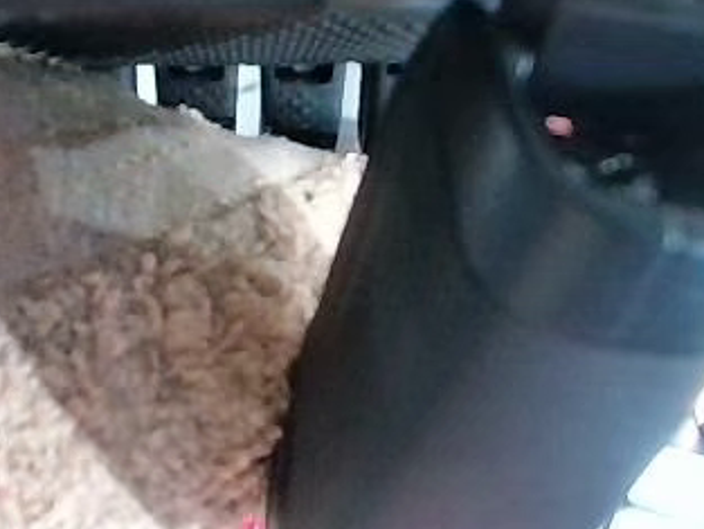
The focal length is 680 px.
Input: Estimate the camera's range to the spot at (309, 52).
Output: I'd say 75 mm.
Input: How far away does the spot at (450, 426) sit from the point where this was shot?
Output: Close to 68 mm.
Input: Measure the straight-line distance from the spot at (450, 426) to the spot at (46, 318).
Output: ~52 mm
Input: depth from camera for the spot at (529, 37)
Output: 56 mm or so.
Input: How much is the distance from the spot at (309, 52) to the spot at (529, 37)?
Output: Just about 27 mm.
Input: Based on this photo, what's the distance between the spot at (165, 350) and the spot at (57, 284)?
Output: roughly 16 mm
